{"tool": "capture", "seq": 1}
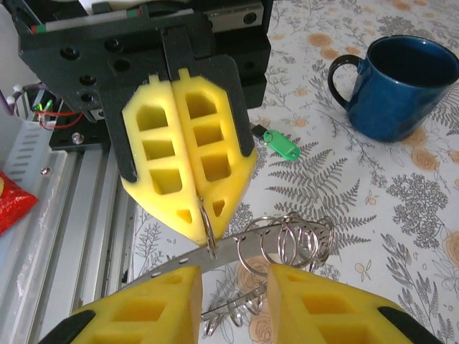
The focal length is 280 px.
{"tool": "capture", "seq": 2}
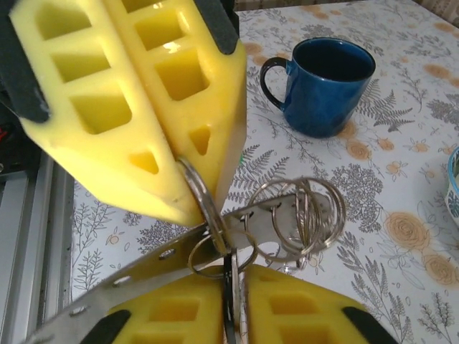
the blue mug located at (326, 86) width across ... 106 mm.
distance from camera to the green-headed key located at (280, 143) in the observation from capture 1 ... 324 mm.
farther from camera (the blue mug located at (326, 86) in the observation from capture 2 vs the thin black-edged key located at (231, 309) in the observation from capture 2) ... The blue mug.
